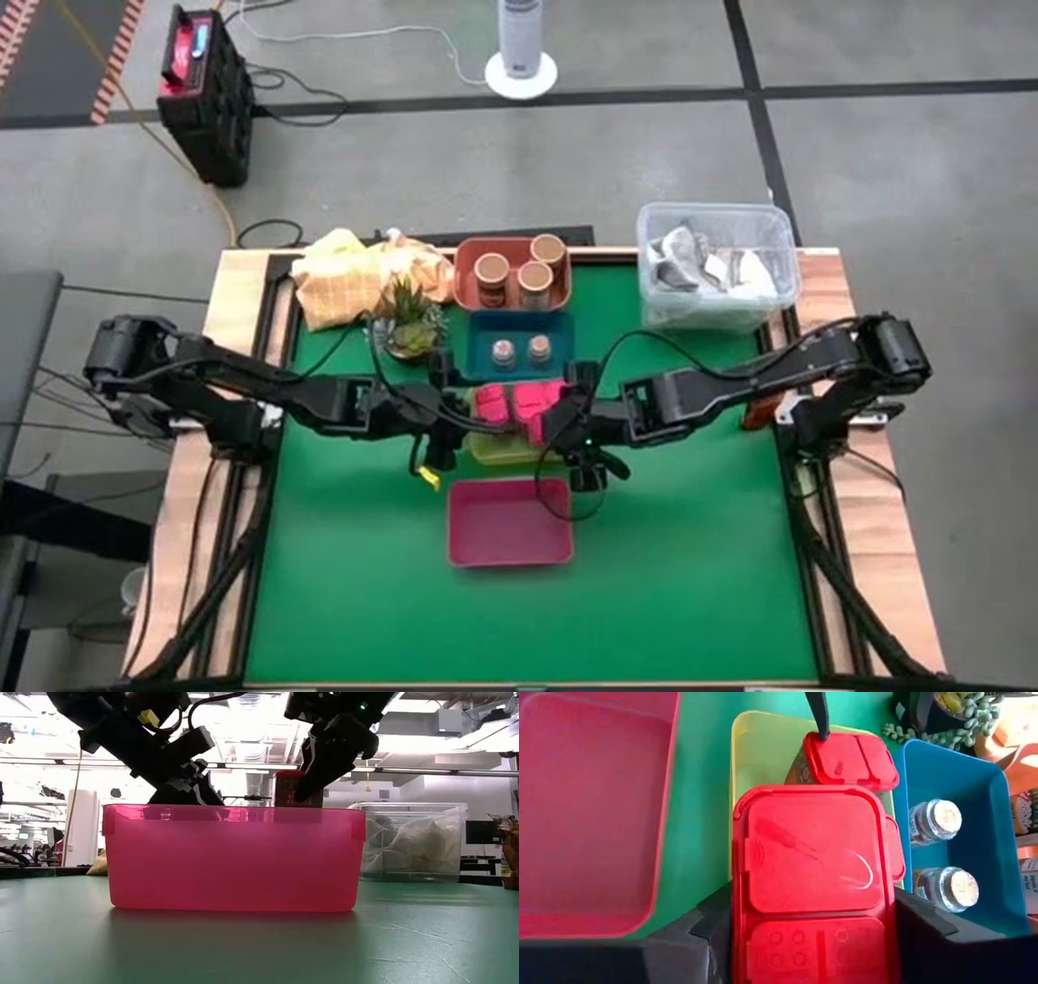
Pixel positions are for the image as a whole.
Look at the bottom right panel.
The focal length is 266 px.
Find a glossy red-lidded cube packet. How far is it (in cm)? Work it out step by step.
Pixel: (812, 879)
Endpoints: (733, 884), (893, 884)
Size in the image = 893 − 733 = 160 px
Physical size ≈ 4.6 cm
Distance = focal length × physical size / size in the image = 266 × 4.6 / 160 = 7.6 cm
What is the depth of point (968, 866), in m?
0.273
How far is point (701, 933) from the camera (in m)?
0.062
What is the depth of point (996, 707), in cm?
26.6
